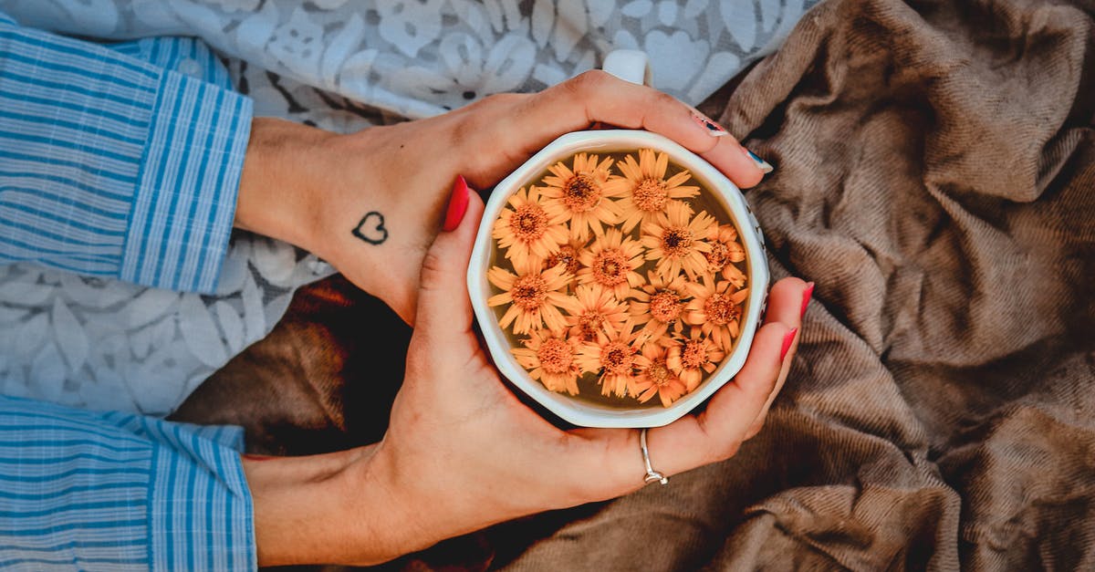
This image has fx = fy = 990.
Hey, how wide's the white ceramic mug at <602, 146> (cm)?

9.2 centimetres or so.

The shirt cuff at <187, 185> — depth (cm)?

I'd estimate 39.4 centimetres.

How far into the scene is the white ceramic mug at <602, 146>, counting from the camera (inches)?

Maybe 12.4 inches.

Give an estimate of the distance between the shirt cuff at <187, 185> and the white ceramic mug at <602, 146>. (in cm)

Around 17.9 centimetres.

